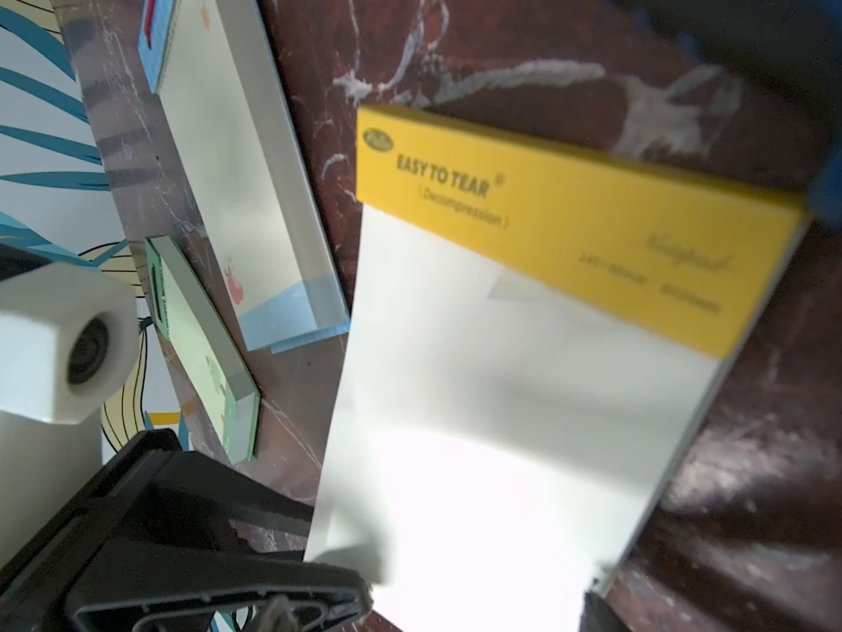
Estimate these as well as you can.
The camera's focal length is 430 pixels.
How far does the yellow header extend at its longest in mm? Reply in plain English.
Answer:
I'd put the yellow header at 92 mm.
